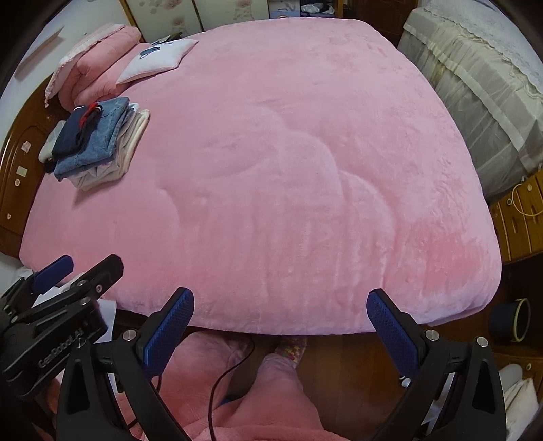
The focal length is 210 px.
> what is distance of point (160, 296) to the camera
36.3 cm
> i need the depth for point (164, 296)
36.4 cm
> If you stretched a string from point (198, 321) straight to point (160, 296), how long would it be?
9.5 cm
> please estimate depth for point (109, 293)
37.5 cm
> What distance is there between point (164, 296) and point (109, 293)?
18.7 cm
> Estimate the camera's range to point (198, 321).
35.3 cm
